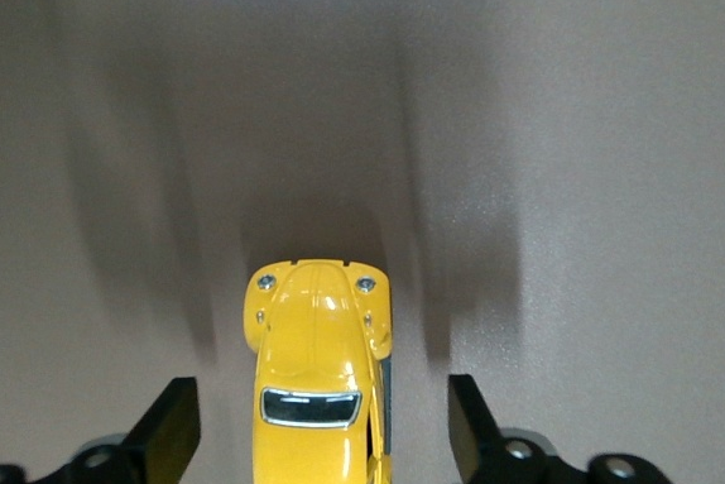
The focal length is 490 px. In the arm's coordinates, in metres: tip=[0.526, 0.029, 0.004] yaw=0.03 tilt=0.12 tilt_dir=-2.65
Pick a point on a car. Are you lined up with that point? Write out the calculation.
Car: at (316, 408)
Going straight down, the gripper lands at: (324, 387)
Offset right in the picture ≈ 0.004 m
Offset up in the picture ≈ 0.014 m (as if seen from straight overhead; perspective puts the point's pixel below the landing spot)
Picture right, in the arm's axes = (cos(yaw), sin(yaw)) = (cos(0.03), sin(0.03)) = (1.000, 0.030)
Picture up, in the arm's axes = (-sin(yaw), cos(yaw)) = (-0.030, 1.000)
Move = offset right * picture right + offset up * picture up = 0.004 * (1.000, 0.030) + 0.014 * (-0.030, 1.000) = (0.004, 0.014) m
Target = tip + move = (0.526, 0.029) + (0.004, 0.014) = (0.530, 0.043) m
Length of the move = sqrt(0.004^2 + 0.014^2) = 0.015 m
Lined up (within 0.02 m)? 0.015 < 0.02, so yes
